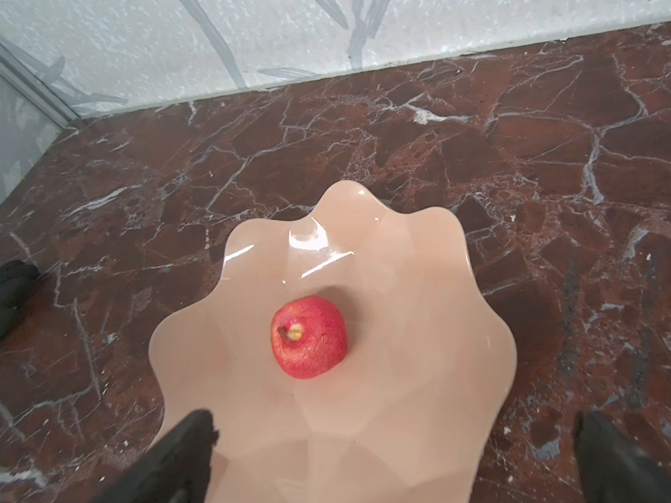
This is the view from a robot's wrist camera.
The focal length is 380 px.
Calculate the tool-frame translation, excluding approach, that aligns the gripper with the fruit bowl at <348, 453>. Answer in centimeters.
left 2.5; down 16.4
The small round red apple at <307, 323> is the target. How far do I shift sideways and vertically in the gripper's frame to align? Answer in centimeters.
left 5.5; down 10.0
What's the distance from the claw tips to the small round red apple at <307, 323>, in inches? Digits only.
7.3
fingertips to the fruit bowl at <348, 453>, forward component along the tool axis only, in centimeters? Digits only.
9.9
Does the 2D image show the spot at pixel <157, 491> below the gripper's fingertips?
yes
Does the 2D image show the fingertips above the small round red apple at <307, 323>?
no
